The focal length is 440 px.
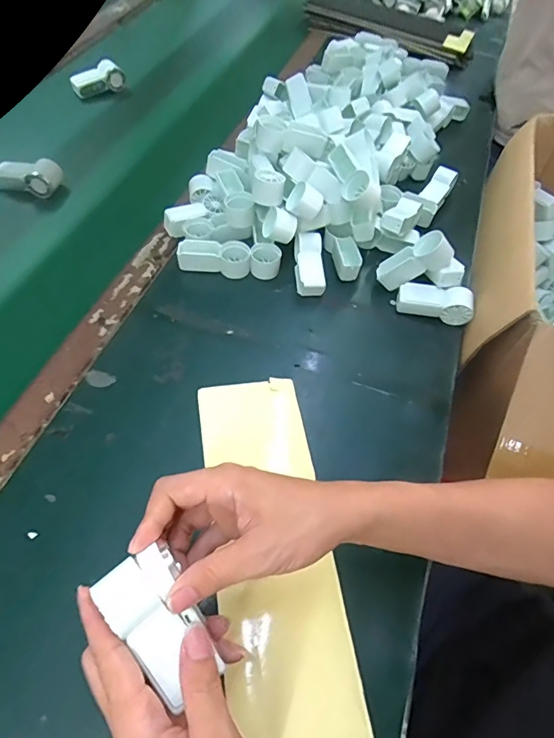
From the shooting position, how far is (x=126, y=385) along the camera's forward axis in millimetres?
493

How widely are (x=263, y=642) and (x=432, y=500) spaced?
0.592ft

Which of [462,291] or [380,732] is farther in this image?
[462,291]

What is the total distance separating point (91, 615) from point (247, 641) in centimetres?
14.4

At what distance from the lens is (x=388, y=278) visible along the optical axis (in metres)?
0.573

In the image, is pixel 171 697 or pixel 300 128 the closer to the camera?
pixel 171 697

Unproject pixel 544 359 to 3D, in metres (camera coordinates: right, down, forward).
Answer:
(0.260, -0.010, 0.432)

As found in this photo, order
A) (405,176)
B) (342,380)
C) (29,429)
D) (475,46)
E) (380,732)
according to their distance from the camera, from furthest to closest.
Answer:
1. (475,46)
2. (405,176)
3. (342,380)
4. (29,429)
5. (380,732)

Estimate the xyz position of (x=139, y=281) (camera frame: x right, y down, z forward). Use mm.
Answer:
(-176, -113, 571)

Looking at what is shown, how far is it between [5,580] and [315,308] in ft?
1.394

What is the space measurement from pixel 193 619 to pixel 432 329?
42.9 centimetres

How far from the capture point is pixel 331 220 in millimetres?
600

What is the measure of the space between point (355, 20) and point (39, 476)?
1177mm

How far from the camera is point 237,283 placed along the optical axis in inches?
23.11

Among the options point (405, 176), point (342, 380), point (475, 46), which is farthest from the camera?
point (475, 46)

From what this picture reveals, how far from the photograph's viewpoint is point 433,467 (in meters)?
0.457

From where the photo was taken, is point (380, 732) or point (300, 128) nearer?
point (380, 732)

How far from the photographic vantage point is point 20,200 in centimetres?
67.3

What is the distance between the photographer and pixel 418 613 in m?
0.381

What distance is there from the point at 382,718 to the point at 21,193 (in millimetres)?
791

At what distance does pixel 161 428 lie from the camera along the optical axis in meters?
0.464

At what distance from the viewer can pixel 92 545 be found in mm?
403

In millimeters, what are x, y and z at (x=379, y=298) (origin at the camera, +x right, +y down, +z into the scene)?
(135, -94, 588)
